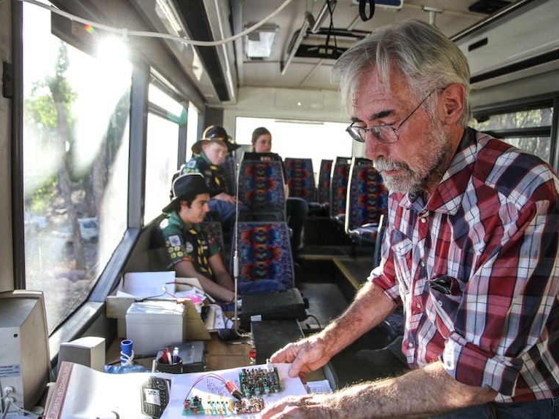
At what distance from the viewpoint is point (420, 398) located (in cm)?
89

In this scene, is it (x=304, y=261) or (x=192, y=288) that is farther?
(x=304, y=261)

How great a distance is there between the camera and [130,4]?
7.91ft

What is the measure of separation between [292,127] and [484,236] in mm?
7307

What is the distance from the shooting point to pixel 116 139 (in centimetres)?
286

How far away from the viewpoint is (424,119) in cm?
105

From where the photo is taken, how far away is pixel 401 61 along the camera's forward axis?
1021 millimetres

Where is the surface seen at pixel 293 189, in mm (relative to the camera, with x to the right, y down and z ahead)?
(231, -338, 7340)

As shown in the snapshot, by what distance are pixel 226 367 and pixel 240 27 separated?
3.39 metres

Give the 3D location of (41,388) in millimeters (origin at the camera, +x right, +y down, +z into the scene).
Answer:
(-637, 478, 1207)

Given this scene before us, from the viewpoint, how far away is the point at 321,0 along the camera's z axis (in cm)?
337

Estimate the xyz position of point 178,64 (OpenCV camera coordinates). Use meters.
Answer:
(-0.92, -1.32, 4.07)

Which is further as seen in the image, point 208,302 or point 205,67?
point 205,67

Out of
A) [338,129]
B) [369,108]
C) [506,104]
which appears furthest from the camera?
[338,129]

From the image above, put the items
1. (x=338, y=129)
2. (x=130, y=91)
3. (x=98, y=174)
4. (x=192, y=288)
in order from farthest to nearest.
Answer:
(x=338, y=129), (x=130, y=91), (x=98, y=174), (x=192, y=288)

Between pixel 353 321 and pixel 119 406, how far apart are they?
0.68 m

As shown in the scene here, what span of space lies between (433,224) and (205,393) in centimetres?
72

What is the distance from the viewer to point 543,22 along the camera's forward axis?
102 inches

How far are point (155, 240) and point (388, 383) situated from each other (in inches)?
103

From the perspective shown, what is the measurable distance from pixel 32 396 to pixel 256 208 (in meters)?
3.07

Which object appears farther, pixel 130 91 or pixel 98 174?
pixel 130 91

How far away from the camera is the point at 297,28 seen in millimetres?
4348

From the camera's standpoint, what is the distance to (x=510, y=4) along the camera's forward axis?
9.87ft
